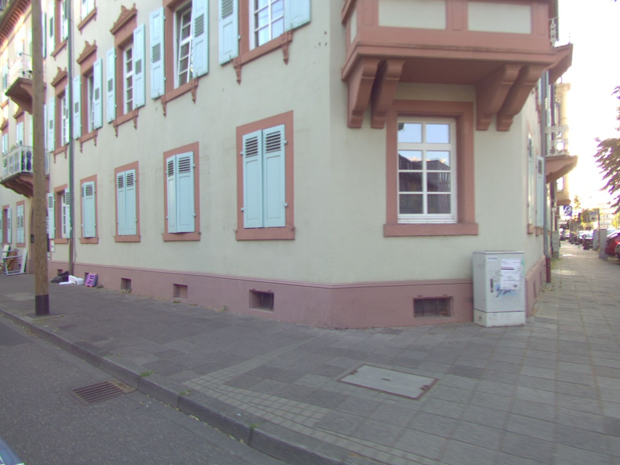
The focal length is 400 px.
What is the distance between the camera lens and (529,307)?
5.59 m

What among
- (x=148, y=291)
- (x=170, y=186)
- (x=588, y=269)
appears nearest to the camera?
(x=170, y=186)

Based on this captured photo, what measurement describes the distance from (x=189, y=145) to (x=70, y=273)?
7.60m

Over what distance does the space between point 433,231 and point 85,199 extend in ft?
34.3

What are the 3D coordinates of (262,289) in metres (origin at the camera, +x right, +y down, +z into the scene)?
(-0.79, 0.93, 6.67)

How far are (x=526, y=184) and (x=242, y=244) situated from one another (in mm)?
4689

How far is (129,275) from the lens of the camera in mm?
10065

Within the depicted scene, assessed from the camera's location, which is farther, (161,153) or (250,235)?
(161,153)

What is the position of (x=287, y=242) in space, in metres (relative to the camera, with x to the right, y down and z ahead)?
(-0.37, 0.16, 6.37)

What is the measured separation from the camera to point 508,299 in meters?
5.58

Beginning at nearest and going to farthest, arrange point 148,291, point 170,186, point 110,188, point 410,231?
point 410,231 < point 170,186 < point 148,291 < point 110,188

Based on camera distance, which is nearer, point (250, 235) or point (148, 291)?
point (250, 235)

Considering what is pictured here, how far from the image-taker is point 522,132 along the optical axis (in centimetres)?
617

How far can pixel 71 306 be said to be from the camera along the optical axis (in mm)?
8701

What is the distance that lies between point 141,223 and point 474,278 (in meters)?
7.55

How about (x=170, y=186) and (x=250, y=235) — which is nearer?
(x=250, y=235)

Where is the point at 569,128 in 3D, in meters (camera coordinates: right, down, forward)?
(8.07, -3.13, 12.64)

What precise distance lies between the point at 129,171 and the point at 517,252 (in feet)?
29.1

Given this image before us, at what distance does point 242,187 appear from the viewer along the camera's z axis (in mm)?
7140

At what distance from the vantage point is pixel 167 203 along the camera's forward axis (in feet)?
28.5

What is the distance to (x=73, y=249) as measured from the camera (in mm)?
12937

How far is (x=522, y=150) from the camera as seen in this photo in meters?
6.17

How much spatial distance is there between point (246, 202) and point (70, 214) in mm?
8831
